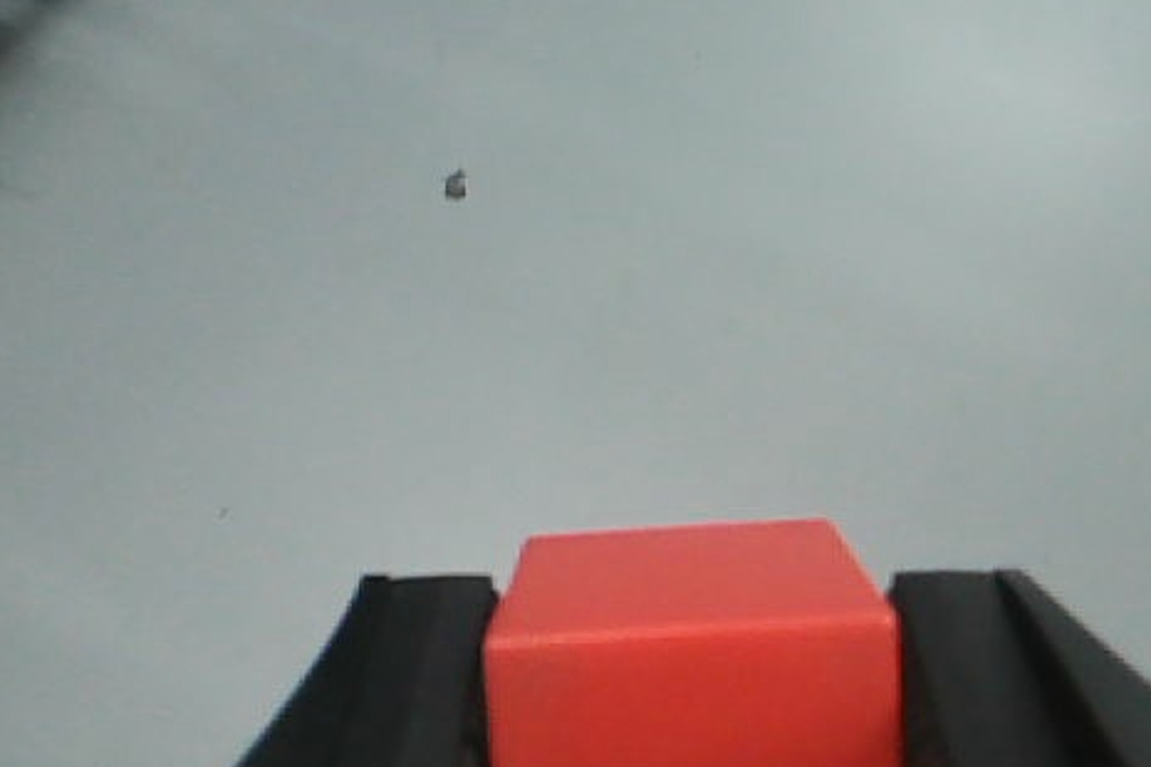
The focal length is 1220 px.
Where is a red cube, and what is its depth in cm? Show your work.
Position in the image: (696, 750)
Edges: (491, 750), (899, 738)
Size in the image = √((899 - 491)² + (750 - 738)²) = 408 px
Physical size ≈ 3.3 cm
Distance = focal length × physical size / size in the image = 1220 × 3.3 / 408 = 9.9 cm
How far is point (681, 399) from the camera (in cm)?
100.3
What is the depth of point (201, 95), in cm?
102.8
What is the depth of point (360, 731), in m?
0.090
